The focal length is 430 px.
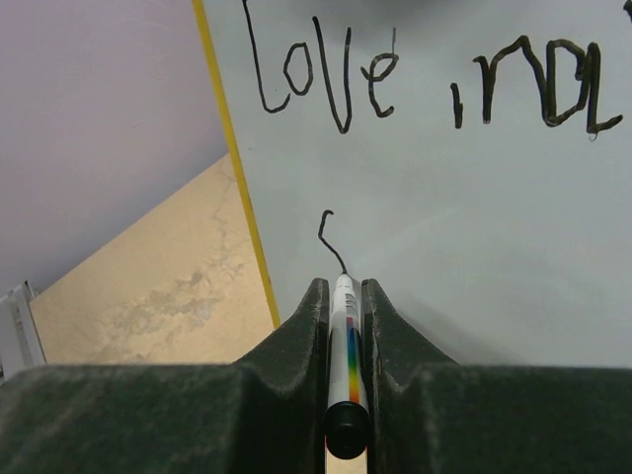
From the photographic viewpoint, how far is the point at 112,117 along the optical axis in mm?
556

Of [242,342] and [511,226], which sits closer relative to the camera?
[511,226]

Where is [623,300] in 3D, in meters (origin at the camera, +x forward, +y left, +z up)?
(0.138, -0.106, -0.022)

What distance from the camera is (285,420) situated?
5.3 centimetres

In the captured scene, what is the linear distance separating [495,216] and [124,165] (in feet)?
1.786

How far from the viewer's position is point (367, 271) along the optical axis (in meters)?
0.208

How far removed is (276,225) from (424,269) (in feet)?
0.290

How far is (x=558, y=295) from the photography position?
15.2 cm

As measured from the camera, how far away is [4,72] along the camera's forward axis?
0.482 metres

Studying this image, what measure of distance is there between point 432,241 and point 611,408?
150mm

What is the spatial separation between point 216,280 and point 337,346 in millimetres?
354

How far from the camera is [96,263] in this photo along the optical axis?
1.838 ft

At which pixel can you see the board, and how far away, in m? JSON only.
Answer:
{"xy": [517, 247], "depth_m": 0.155}

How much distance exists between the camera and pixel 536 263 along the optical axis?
6.00 inches

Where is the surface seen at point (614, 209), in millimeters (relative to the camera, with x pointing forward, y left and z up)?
(130, -96, 9)

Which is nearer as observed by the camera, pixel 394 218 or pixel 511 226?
pixel 511 226

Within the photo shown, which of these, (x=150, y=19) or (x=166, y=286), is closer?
(x=166, y=286)

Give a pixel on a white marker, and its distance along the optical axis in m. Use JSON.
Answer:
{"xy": [344, 336], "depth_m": 0.115}

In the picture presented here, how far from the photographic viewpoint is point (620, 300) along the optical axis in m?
0.139
